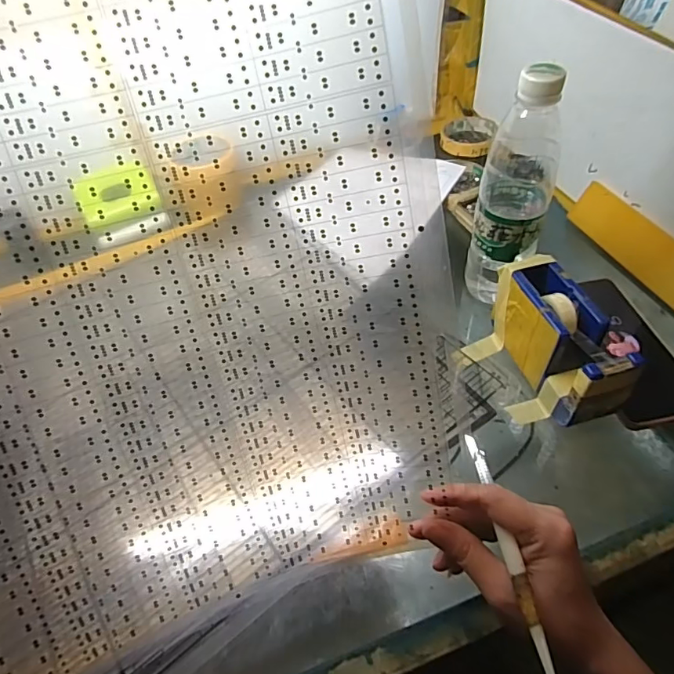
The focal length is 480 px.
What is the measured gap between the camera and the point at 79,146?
0.742 ft

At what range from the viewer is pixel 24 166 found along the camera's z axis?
0.733ft

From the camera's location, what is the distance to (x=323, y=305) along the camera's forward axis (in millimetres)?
265

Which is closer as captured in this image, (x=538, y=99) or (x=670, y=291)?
(x=538, y=99)

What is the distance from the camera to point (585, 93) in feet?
1.801

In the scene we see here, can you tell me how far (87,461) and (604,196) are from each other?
1.944 feet

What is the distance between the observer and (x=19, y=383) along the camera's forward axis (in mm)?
245

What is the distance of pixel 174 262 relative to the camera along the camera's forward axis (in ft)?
0.823

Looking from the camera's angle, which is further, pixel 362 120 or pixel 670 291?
pixel 670 291

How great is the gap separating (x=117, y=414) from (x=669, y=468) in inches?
24.14

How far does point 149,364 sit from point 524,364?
13.09 inches

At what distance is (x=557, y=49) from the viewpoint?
1.843ft

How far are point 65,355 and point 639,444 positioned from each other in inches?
25.28

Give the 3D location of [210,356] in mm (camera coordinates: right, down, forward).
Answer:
(-71, 10, 270)

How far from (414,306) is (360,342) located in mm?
37

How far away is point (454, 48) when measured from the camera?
747 mm

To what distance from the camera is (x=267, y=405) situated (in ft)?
0.941

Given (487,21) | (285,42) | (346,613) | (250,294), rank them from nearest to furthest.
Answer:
(285,42), (250,294), (346,613), (487,21)

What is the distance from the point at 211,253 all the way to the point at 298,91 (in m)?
0.091

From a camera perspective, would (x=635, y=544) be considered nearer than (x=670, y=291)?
Yes

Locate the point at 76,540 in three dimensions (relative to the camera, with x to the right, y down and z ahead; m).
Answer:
(-0.146, 0.113, 0.272)

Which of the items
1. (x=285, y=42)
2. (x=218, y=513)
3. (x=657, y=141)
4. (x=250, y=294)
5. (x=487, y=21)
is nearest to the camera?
(x=285, y=42)

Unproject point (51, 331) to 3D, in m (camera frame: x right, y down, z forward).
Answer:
(-0.146, -0.003, 0.244)
